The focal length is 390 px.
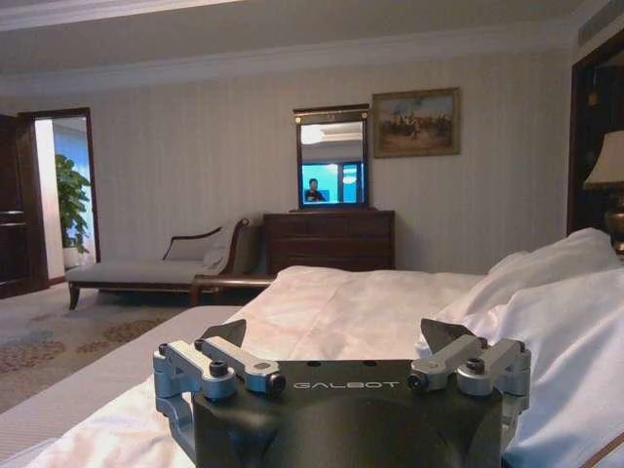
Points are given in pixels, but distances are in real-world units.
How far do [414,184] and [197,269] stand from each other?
2108 millimetres

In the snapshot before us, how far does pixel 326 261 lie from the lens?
3.304m

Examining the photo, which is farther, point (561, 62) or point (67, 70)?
point (67, 70)

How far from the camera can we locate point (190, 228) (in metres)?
3.972

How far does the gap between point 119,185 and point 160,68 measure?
4.197ft

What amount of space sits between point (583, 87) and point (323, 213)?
7.800ft

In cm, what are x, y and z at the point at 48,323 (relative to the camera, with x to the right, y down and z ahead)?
(-213.4, 68.7, 307.7)

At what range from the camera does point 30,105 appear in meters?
4.153

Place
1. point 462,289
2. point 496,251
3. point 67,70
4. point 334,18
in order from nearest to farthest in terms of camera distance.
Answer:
point 462,289, point 334,18, point 496,251, point 67,70

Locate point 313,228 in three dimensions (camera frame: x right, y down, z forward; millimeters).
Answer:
(4, -81, 3295)

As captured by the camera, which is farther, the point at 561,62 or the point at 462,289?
the point at 561,62

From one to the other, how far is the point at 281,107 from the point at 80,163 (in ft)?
7.766

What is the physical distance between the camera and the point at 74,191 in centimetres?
479.1

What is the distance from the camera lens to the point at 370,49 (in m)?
3.522

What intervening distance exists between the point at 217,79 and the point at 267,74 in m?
0.509

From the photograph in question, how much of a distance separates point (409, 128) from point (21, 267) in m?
4.259

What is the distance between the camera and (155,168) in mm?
3977

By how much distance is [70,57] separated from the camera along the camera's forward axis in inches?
143.50

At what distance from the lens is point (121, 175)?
13.271ft

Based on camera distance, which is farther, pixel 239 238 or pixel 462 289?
pixel 239 238

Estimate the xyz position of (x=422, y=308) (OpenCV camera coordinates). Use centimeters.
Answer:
(32.7, 21.0, 114.6)

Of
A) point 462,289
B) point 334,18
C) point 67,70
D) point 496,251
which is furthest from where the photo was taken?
point 67,70

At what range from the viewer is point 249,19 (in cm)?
303.9
